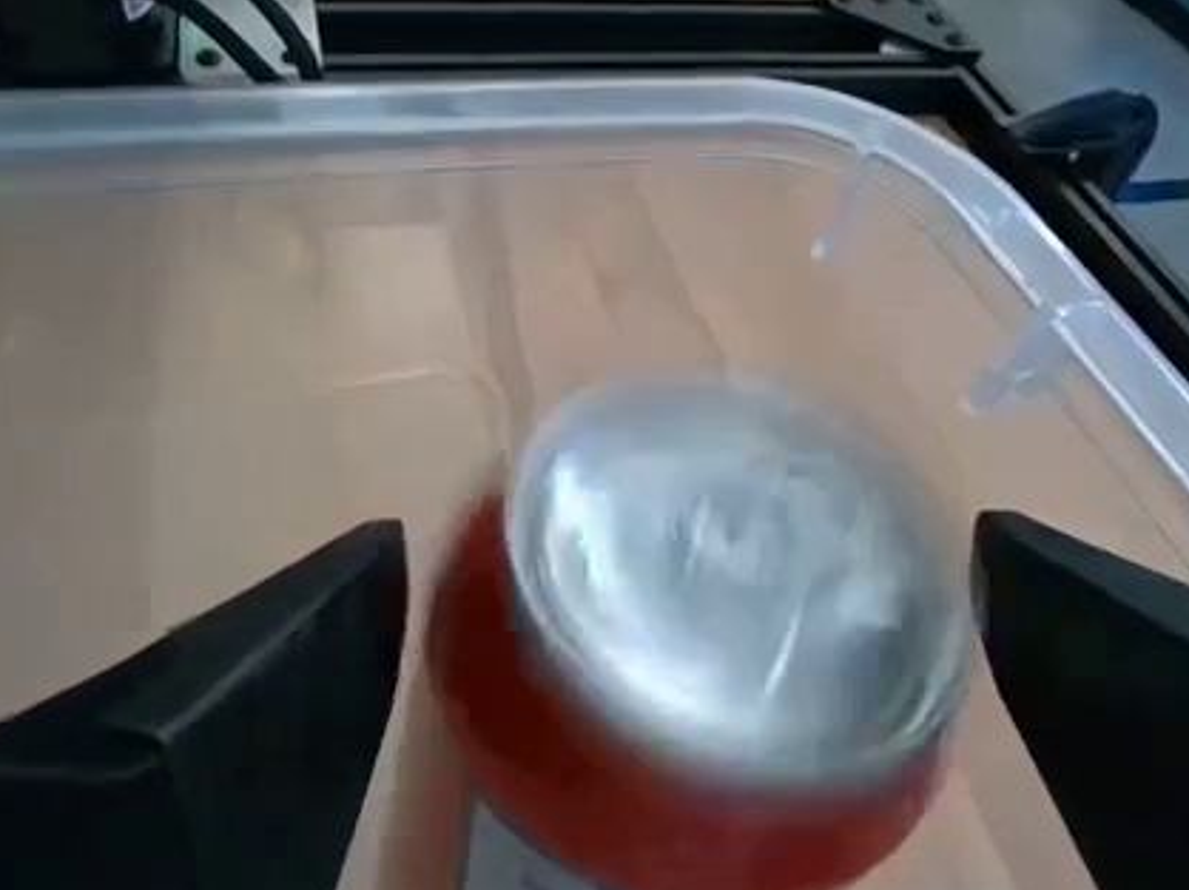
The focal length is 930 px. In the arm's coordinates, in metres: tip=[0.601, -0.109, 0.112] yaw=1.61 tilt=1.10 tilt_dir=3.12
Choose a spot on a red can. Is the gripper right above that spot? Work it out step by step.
Red can: at (689, 658)
Going straight down, the gripper lands at: (691, 571)
Offset right in the image ~ -0.004 m
Offset up in the image ~ -0.020 m
Image right, in the arm's axes = (cos(yaw), sin(yaw)) = (cos(1.61), sin(1.61)) = (-0.039, 0.999)
Image up, in the arm's axes = (-sin(yaw), cos(yaw)) = (-0.999, -0.039)
Move = offset right * image right + offset up * image up = -0.004 * (-0.039, 0.999) + (-0.020) * (-0.999, -0.039) = (0.020, -0.003) m
Goal = tip + move = (0.601, -0.109) + (0.020, -0.003) = (0.621, -0.112) m
Distance to move = sqrt(0.020**2 + (-0.003)**2) = 0.02022 m
Lined up (within 0.02 m)? 0.02022 >= 0.02, so no
